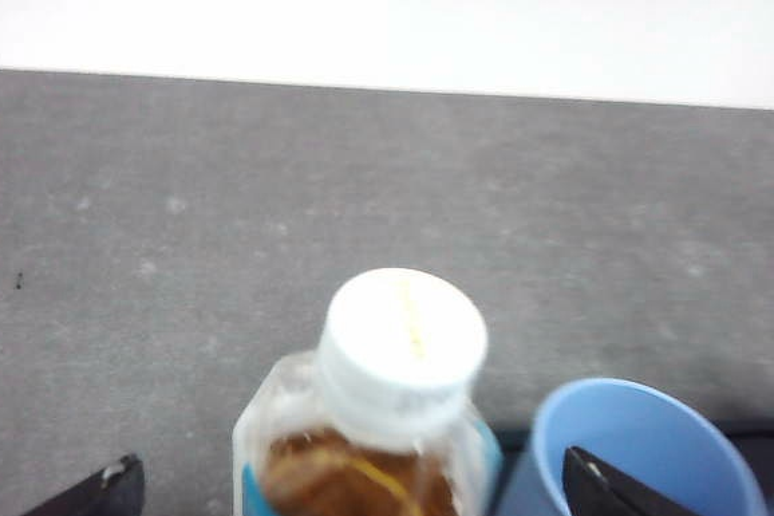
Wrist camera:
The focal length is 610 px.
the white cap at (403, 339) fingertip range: 2.9 centimetres
